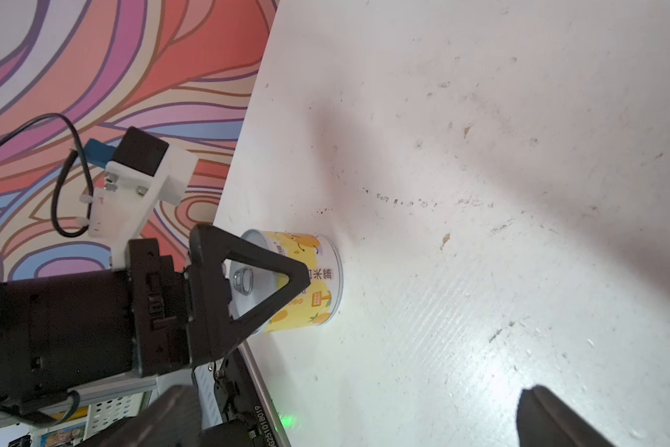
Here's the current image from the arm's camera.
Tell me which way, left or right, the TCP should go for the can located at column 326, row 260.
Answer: left
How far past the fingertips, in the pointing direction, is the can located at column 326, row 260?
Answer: 6.4 in
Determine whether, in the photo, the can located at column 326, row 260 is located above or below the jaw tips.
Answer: above
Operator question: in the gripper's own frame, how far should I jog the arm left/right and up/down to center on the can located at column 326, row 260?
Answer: left by 1.3 in, down by 2.4 in
